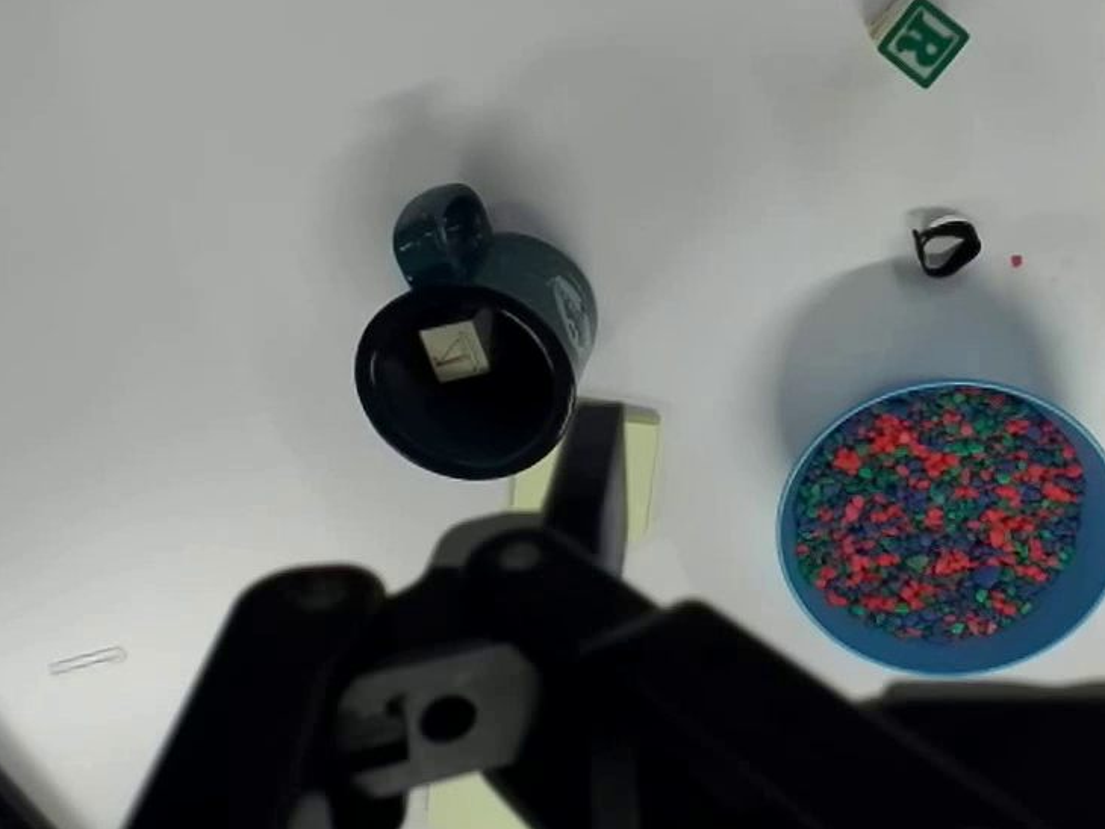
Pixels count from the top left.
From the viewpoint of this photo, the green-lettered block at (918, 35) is 486 mm away.
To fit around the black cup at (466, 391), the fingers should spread 96 mm.
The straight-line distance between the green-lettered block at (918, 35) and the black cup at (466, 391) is 288 mm.
